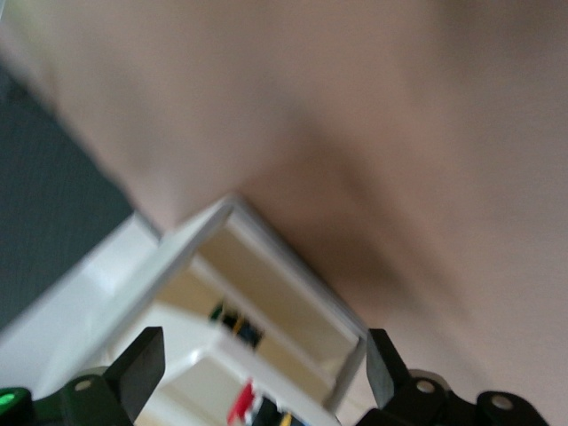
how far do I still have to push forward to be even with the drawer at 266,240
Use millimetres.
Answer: 260
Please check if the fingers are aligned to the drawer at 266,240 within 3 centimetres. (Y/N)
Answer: Y.
